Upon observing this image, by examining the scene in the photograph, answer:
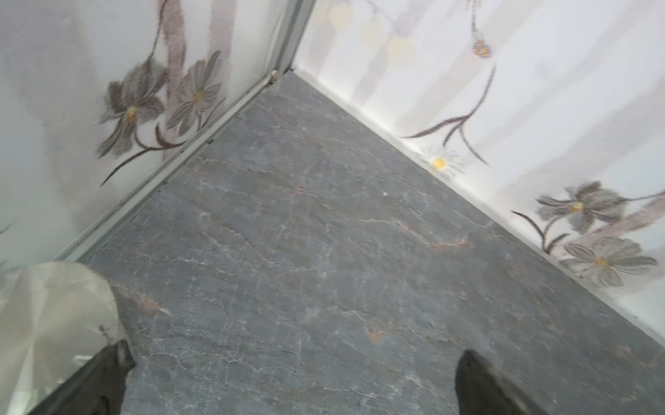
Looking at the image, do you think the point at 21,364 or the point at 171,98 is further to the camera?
the point at 171,98

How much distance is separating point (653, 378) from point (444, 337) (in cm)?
35.1

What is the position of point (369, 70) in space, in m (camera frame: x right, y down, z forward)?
(0.058, -0.205, 0.519)

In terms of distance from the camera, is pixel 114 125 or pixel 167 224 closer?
pixel 114 125

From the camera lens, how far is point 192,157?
386 mm

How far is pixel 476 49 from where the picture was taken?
0.450 meters

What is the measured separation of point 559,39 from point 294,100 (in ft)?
1.111

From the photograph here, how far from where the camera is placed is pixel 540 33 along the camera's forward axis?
41.5cm

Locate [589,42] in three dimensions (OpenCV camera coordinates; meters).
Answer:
(0.293, -0.181, 0.406)

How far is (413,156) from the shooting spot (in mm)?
577

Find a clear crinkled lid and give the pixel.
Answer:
[27,338]

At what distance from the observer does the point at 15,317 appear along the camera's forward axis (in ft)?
0.458

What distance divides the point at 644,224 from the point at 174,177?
2.109ft

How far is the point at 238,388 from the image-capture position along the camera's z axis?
1.006 ft

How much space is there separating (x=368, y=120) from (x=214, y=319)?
0.395 m

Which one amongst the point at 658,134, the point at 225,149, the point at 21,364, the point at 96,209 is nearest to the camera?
the point at 21,364

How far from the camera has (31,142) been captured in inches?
8.10

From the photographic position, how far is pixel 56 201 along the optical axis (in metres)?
0.267
